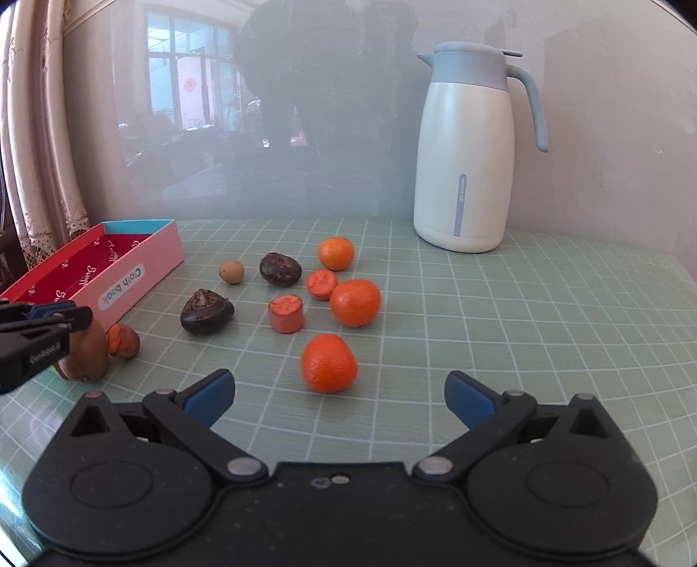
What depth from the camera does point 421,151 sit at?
38.5 centimetres

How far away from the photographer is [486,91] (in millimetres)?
297

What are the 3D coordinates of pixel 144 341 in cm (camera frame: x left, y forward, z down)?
(19.3, 27.2, 4.4)

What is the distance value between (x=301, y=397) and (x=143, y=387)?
0.135 meters

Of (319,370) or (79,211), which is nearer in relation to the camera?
(319,370)

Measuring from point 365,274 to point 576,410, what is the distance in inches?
11.96

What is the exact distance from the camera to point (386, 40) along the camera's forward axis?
37.6 cm

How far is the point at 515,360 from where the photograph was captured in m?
0.243

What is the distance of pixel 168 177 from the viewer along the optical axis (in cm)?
55.4

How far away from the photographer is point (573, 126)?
14.79 inches

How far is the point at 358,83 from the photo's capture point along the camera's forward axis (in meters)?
0.422

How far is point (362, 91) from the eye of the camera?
42.9cm

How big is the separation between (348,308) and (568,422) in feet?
0.702

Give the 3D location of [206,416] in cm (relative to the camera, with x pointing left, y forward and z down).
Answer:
(4.6, 9.8, 4.1)

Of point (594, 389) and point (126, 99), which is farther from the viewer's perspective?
point (126, 99)

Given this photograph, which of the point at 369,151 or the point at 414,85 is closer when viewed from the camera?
the point at 414,85

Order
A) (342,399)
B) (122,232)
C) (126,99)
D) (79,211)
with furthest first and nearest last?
(79,211) → (126,99) → (122,232) → (342,399)

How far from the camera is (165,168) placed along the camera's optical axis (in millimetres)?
545

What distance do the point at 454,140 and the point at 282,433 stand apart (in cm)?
35.2

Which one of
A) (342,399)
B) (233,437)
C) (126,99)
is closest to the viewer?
(233,437)

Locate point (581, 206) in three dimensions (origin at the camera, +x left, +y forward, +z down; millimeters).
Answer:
(-421, 441, -158)

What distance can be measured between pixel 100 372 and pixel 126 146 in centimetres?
55.2

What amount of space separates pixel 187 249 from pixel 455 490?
46.9cm
